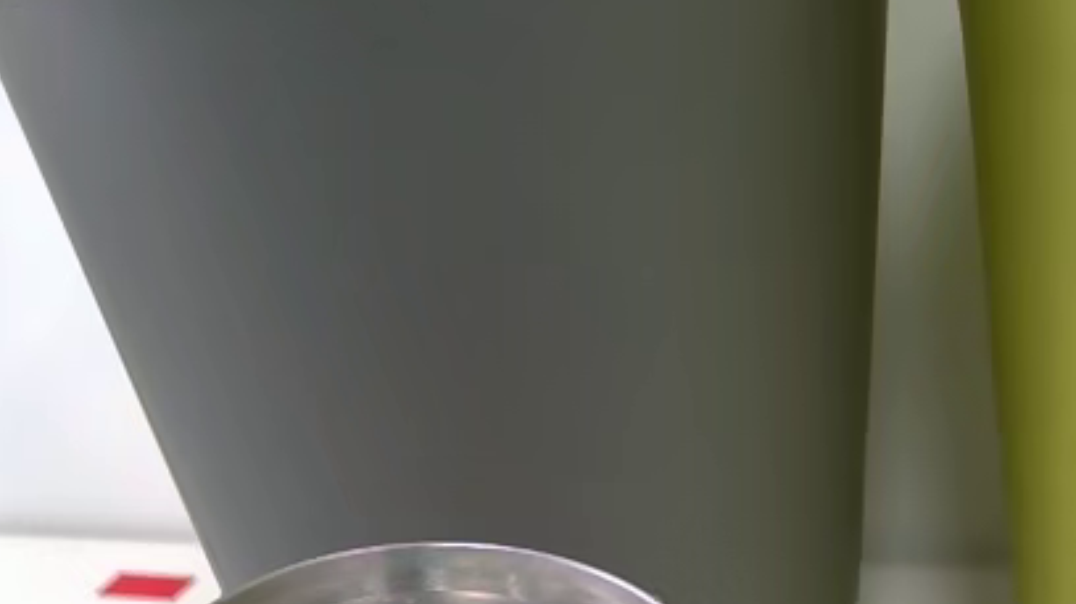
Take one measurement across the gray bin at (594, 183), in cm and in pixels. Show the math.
Physical size ~ 16.4 cm
Edge pixels: (83, 258), (871, 302)
Apparent size = sqrt((871 - 83)**2 + (302 - 258)**2) = 789 px
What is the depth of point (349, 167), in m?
0.163
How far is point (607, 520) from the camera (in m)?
0.196
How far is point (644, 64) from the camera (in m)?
0.158
